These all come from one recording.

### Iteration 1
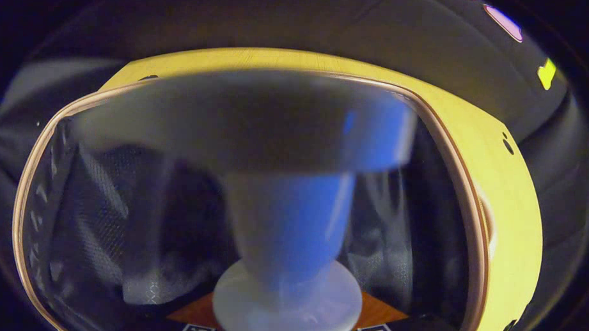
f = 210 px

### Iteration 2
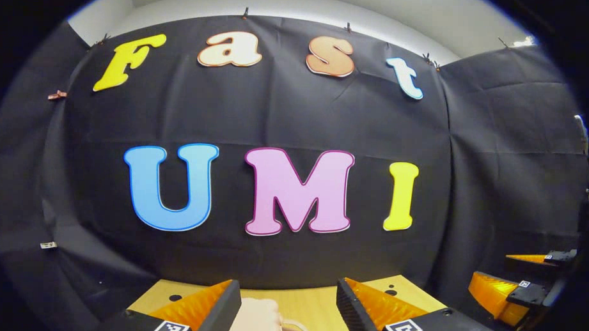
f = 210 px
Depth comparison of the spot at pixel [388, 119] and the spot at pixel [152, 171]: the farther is the spot at pixel [388, 119].
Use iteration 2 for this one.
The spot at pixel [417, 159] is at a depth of 75.6cm.
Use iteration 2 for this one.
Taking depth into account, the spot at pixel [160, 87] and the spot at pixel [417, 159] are 102.0cm apart.
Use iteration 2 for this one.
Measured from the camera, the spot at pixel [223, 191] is 59.8cm away.
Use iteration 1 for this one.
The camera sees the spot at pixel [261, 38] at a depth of 31.6cm.
